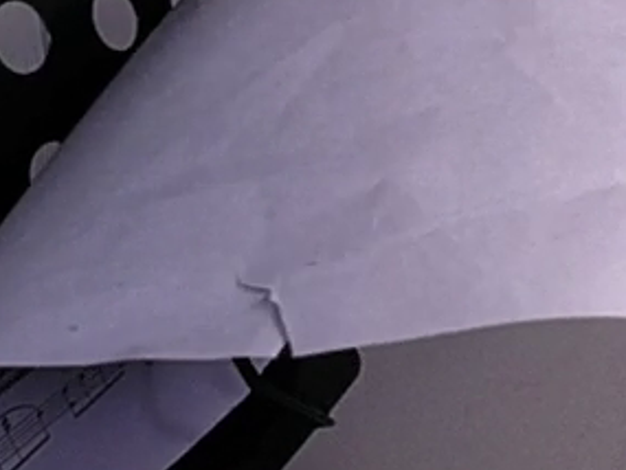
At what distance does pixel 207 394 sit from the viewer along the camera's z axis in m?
0.252

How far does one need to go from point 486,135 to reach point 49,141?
0.130m

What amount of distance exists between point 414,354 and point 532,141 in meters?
0.557

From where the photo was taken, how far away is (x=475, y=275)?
0.118 meters

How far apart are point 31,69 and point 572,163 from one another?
0.150m

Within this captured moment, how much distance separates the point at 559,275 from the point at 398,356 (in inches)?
22.69

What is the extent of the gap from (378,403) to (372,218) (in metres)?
0.613

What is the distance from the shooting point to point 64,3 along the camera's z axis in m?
0.213

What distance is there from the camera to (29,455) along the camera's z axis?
0.186 metres

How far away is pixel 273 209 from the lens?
126mm

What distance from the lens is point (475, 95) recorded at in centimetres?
13.9

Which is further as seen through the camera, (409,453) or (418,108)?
(409,453)

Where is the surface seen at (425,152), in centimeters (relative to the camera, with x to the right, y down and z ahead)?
(2.0, -1.4, 13.1)

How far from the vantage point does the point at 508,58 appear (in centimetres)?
14.6

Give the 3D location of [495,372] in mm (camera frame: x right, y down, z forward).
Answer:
(161, 121, 640)

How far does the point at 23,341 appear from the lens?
0.116 meters

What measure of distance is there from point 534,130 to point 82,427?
147mm

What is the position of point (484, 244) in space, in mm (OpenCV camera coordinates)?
(28, 2, 121)

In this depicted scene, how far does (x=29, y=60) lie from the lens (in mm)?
200
